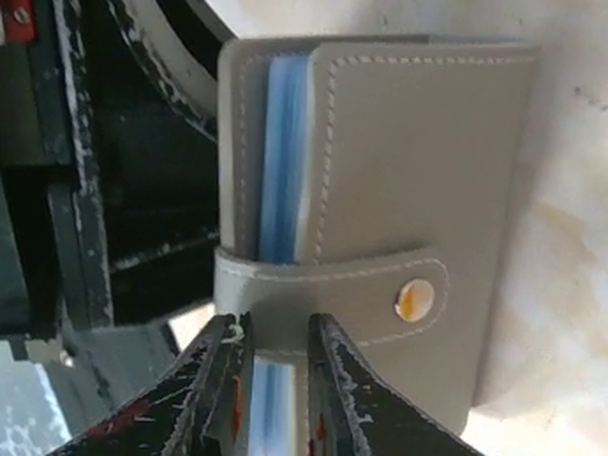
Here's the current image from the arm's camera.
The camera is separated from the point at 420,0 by 201mm.
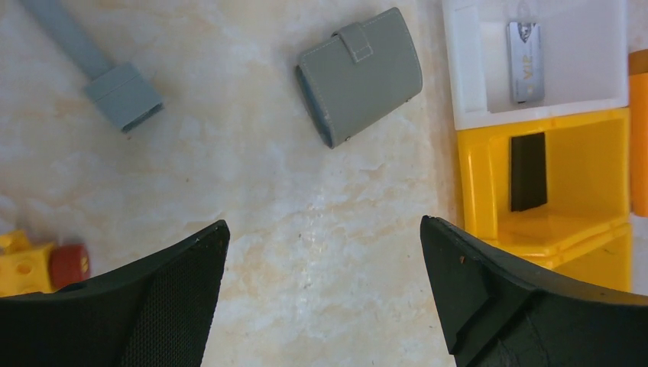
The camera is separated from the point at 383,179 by 308mm.
